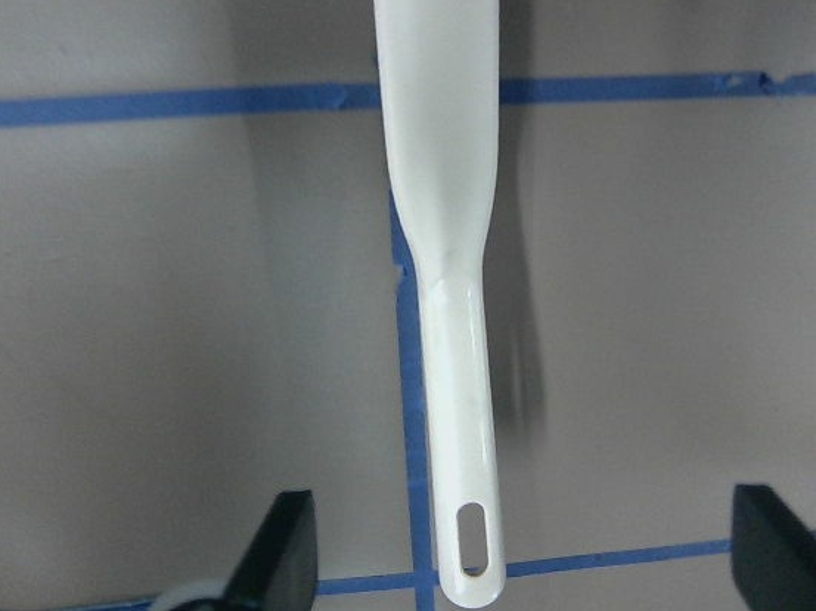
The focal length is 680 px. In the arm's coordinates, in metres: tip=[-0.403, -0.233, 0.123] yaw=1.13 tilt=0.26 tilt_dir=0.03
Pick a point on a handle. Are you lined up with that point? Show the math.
Handle: at (450, 303)
Spot straight below the gripper: (468, 328)
Gap right in the image ≈ -0.006 m
Gap up in the image ≈ 0.010 m
Image right, in the arm's axes = (cos(yaw), sin(yaw)) = (cos(1.13), sin(1.13)) = (0.427, 0.904)
Image up, in the arm's axes = (-sin(yaw), cos(yaw)) = (-0.904, 0.427)
Move = gap right · image right + gap up · image up = -0.006 · (0.427, 0.904) + 0.010 · (-0.904, 0.427) = (-0.012, -0.001) m
New position = tip + move = (-0.403, -0.233) + (-0.012, -0.001) = (-0.415, -0.234) m
Length of the move = √((-0.012)² + (-0.001)²) = 0.012 m
Lined up (within 0.02 m)? 0.012 < 0.02, so yes
